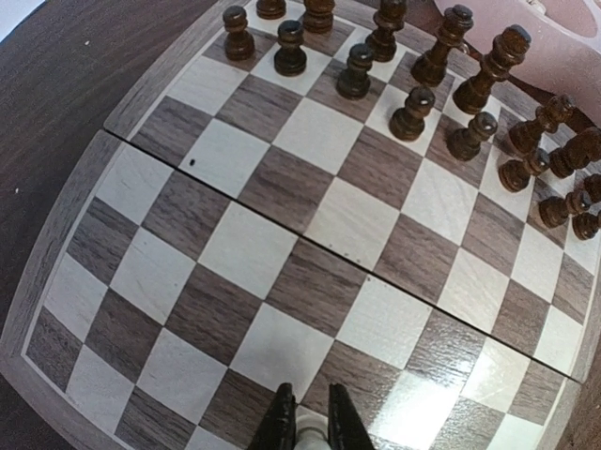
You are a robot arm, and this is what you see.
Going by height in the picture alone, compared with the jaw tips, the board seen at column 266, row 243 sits higher.
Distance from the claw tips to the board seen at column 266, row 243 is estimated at 0.060 m.
